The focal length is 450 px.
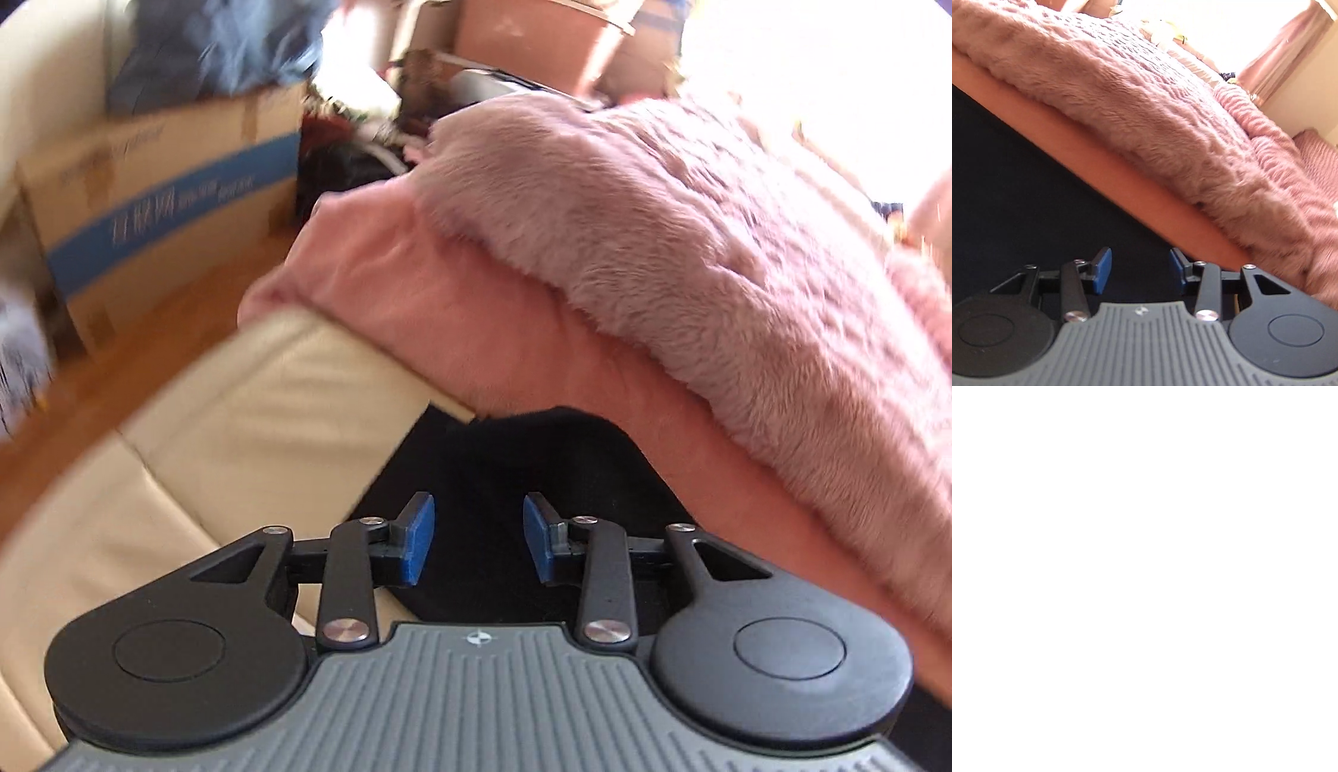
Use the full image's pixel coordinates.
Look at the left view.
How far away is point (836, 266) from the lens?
27.50 inches

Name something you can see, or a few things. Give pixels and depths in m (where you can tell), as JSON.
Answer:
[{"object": "black pants", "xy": [524, 468]}, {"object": "cardboard box", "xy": [159, 196], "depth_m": 0.639}, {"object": "fluffy pink blanket", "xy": [683, 236], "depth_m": 0.255}, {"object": "peach-pink bed sheet", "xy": [415, 309], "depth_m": 0.326}]

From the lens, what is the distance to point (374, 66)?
1.022 metres

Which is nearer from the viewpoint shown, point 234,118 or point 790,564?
point 790,564

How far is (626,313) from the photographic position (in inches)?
11.37

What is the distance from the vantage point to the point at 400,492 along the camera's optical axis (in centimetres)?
24.6

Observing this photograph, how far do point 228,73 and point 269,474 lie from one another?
2.613ft

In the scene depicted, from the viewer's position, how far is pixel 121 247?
2.036 feet

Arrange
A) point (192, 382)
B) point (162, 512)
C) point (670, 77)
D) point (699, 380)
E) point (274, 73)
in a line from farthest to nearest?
point (670, 77), point (274, 73), point (699, 380), point (192, 382), point (162, 512)

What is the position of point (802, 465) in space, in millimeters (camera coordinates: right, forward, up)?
(258, 279, -55)

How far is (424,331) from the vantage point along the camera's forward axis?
0.322 metres

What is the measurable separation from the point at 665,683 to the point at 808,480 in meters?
0.340

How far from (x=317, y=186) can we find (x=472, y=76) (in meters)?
0.567

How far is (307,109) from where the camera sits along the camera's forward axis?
86.6 centimetres

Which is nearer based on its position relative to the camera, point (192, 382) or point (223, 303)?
point (192, 382)

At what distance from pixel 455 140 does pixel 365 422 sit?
225 millimetres

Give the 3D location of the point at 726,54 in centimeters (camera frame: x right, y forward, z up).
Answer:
(113.9, 131.1, 156.2)

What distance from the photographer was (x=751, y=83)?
1364 mm
